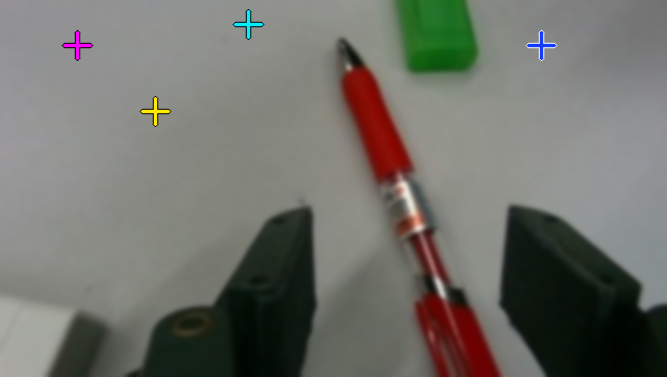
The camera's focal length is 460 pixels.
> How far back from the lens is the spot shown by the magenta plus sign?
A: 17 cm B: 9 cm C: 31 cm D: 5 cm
A
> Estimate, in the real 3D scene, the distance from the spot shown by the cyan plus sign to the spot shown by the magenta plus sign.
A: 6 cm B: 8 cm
A
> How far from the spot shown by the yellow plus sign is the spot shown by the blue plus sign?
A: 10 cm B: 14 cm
B
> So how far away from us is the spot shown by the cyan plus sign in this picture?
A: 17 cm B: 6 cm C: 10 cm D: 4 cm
A
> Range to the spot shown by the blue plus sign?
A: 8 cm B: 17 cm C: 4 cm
B
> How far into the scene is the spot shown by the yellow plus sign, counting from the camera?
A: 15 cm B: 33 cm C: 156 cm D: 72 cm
A
